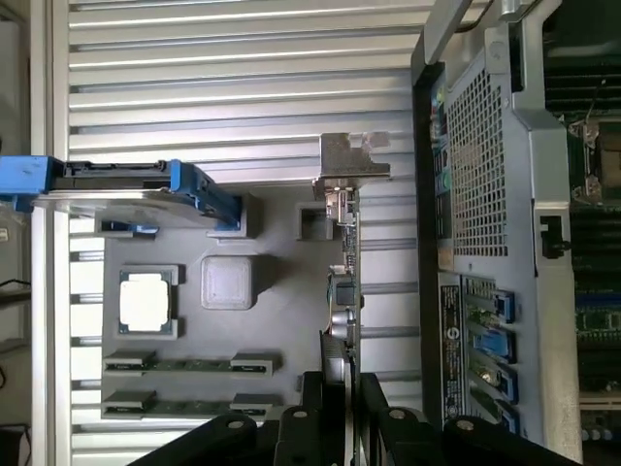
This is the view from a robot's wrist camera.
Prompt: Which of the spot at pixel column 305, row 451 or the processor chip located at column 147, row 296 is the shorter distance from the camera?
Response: spot at pixel column 305, row 451

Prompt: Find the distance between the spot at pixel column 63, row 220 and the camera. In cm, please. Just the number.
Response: 35.4

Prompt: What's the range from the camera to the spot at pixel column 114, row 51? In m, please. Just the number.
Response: 0.361

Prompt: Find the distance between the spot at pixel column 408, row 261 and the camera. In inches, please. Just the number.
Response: 13.2

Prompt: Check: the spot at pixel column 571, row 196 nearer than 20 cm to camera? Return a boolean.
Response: False

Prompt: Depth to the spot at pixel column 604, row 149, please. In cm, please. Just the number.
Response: 32.0

